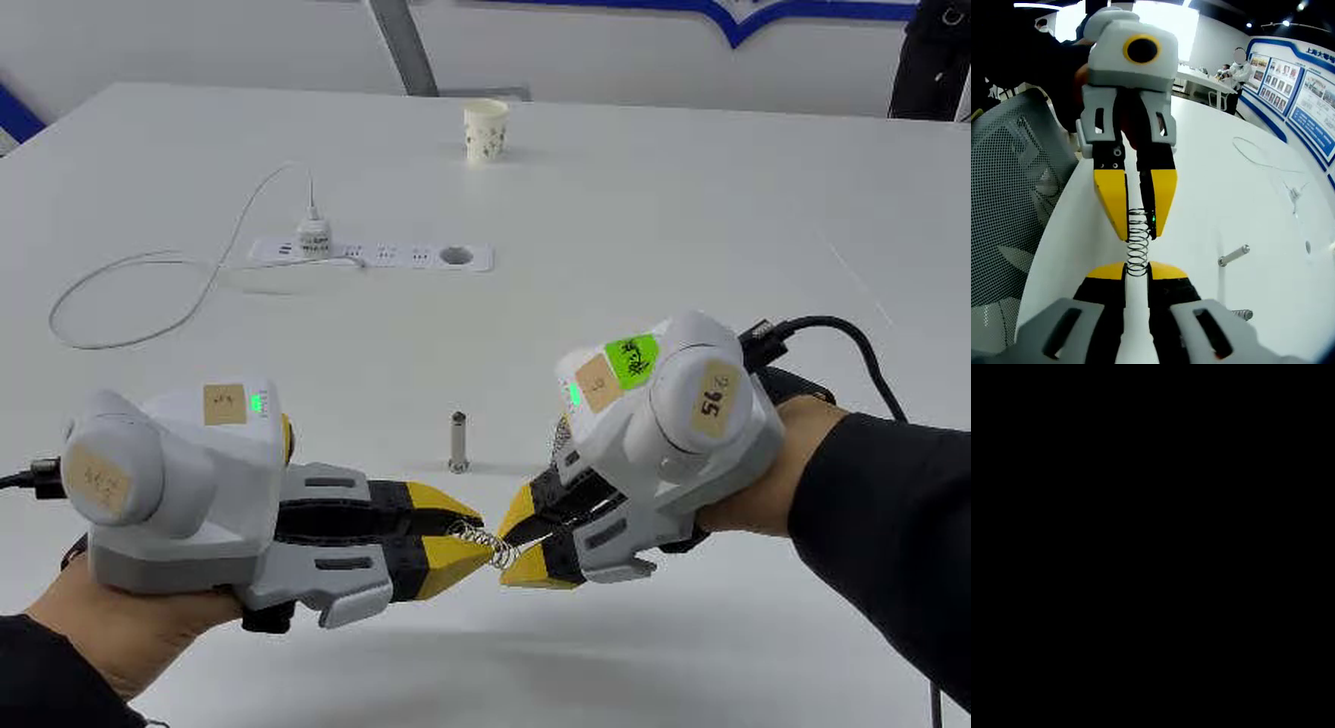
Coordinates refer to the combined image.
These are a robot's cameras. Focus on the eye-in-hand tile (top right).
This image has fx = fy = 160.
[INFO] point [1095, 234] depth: 0.195m.
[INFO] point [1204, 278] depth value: 0.183m.
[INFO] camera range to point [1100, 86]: 0.116m.
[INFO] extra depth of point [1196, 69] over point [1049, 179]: 2.282m.
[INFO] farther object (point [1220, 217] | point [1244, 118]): Point [1244, 118].
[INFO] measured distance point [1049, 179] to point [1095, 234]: 0.129m.
